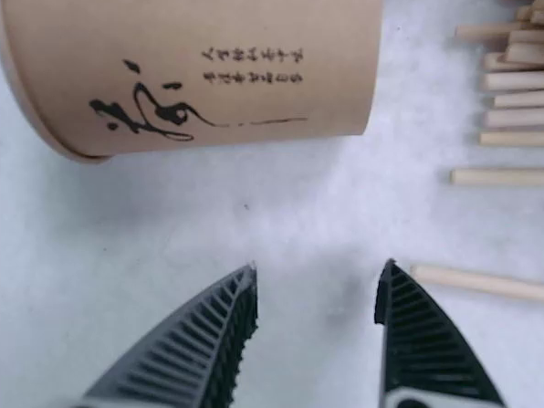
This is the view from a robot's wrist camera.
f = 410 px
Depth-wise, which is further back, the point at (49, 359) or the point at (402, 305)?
The point at (49, 359)
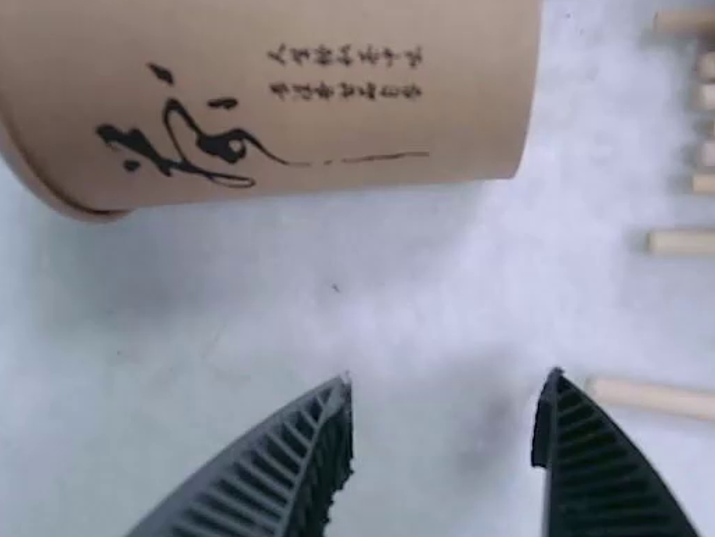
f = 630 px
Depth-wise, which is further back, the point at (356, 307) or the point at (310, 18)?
The point at (356, 307)
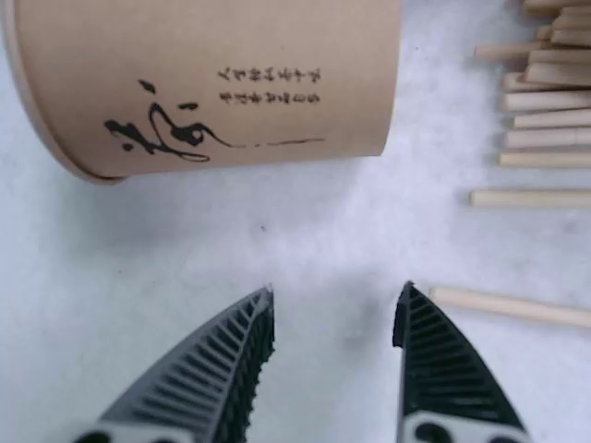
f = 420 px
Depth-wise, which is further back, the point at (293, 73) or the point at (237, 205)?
The point at (237, 205)
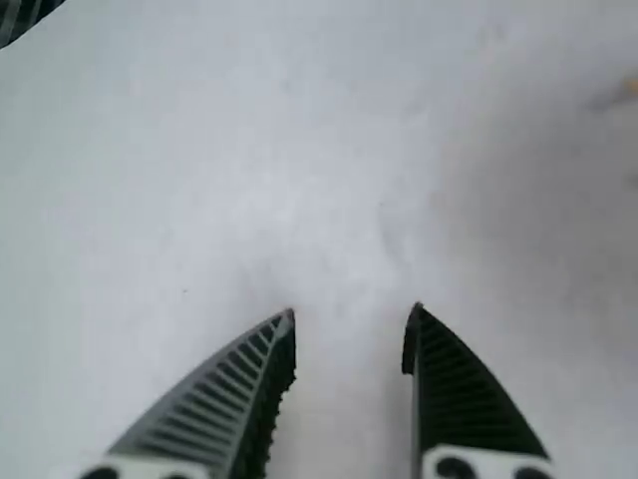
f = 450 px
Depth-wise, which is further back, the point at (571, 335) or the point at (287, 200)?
The point at (287, 200)
